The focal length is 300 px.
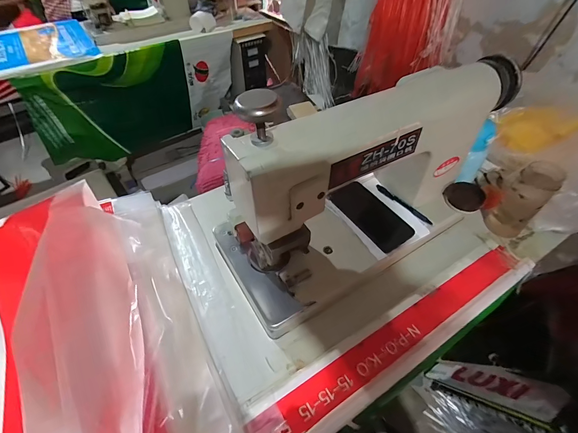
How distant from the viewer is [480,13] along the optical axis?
0.938 m

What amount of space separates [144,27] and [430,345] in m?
1.606

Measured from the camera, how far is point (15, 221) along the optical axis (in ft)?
1.672

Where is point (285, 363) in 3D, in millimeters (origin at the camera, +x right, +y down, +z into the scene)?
(-6, 230, 469)

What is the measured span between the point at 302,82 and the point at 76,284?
148.6cm

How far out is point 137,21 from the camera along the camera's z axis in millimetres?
1354

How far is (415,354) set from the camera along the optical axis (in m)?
0.466

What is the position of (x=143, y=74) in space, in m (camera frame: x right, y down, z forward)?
(-0.650, -0.631, 1.342)

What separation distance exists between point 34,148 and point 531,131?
2.469m

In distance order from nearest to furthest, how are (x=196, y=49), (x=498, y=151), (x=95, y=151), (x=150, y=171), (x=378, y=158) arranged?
1. (x=378, y=158)
2. (x=498, y=151)
3. (x=196, y=49)
4. (x=95, y=151)
5. (x=150, y=171)

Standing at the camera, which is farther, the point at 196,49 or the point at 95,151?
the point at 95,151

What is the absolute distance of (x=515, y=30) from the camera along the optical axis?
808 millimetres

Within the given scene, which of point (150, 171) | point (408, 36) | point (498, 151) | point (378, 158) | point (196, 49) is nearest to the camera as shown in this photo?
point (378, 158)

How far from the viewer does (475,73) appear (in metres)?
0.506

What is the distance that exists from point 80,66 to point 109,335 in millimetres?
1198

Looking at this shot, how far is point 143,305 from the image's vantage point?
486mm

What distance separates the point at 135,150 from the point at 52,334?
1.473m

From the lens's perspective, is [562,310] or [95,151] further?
[95,151]

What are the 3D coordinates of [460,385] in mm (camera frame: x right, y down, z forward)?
(527, 521, 926)

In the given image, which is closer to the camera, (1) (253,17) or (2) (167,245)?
(2) (167,245)

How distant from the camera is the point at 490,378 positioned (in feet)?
2.824

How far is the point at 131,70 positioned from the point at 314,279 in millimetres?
1298

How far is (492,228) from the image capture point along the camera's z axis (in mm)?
629
